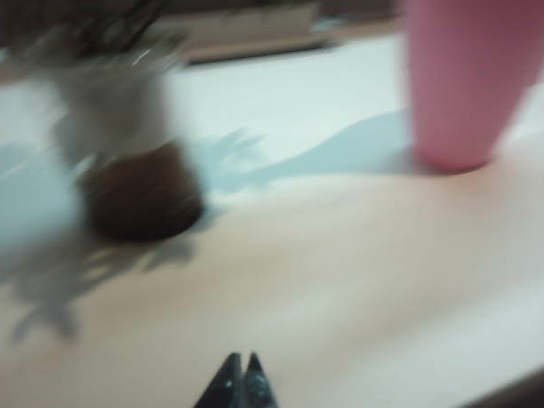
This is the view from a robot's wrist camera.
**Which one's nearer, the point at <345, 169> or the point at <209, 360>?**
The point at <209, 360> is the nearer one.

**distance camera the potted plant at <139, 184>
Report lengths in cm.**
28.9 centimetres or so.

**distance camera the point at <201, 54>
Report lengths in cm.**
Its depth is about 70.6 centimetres.

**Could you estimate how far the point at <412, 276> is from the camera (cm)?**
I'd estimate 27.6 centimetres.

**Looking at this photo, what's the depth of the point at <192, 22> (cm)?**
Roughly 69.5 centimetres.

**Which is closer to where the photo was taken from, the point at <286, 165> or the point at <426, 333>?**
The point at <426, 333> is nearer the lens.

